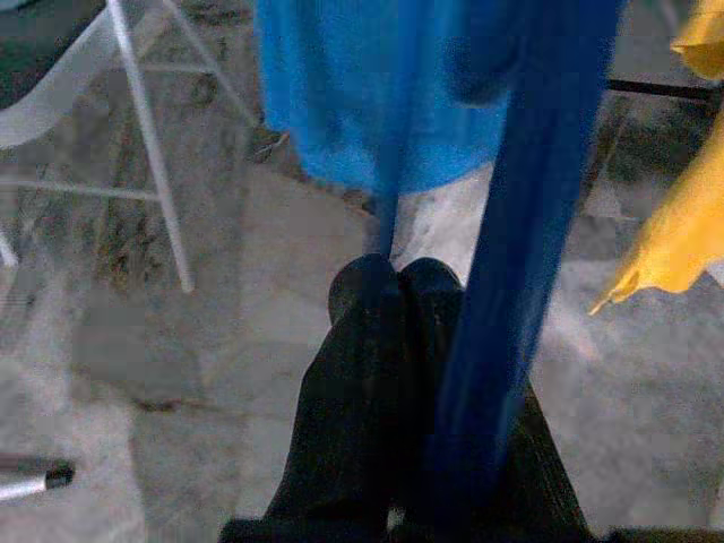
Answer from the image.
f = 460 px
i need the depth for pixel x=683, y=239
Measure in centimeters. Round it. about 44 cm
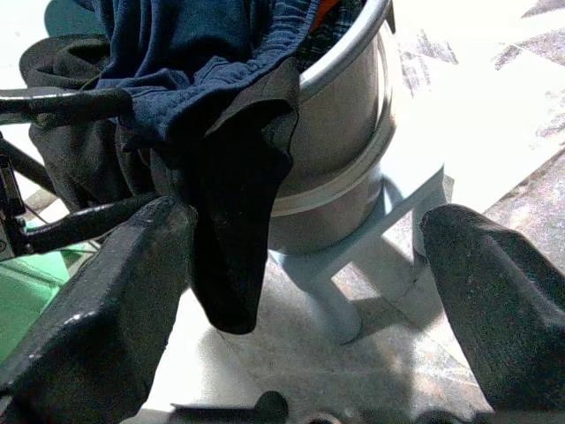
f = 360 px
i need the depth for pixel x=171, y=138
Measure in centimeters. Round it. about 20 cm
